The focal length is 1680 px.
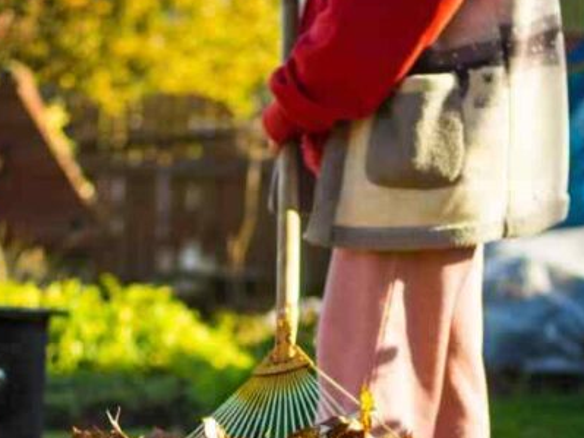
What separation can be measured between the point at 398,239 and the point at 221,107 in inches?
565

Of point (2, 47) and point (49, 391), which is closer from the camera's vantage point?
point (49, 391)

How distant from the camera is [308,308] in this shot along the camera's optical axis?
37.1ft

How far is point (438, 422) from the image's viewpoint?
3.37 metres

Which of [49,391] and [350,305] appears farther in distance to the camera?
[49,391]

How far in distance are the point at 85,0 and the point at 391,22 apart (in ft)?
55.8

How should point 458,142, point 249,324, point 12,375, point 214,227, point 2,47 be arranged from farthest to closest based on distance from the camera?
point 2,47 > point 214,227 > point 249,324 > point 12,375 > point 458,142

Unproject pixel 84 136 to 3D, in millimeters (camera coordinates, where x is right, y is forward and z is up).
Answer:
(-1948, 15675, 769)

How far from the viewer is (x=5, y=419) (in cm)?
547

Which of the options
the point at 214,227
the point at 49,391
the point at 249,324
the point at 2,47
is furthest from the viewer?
the point at 2,47

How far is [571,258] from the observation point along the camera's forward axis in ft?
33.6

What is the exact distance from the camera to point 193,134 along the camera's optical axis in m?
15.6

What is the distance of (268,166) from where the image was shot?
1436 cm

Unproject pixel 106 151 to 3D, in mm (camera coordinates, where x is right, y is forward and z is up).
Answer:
(-1737, 15631, 629)

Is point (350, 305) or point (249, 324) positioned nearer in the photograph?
point (350, 305)

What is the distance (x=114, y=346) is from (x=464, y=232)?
20.7 feet

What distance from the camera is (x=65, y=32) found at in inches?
783

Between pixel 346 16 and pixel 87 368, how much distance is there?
630cm

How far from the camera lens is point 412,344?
328 cm

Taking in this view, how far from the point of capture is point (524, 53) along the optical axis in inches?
130

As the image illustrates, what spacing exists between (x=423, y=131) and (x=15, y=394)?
2679 millimetres

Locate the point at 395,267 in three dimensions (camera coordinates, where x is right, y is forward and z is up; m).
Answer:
(0.20, 3.25, -0.09)

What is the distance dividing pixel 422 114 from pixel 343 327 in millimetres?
447
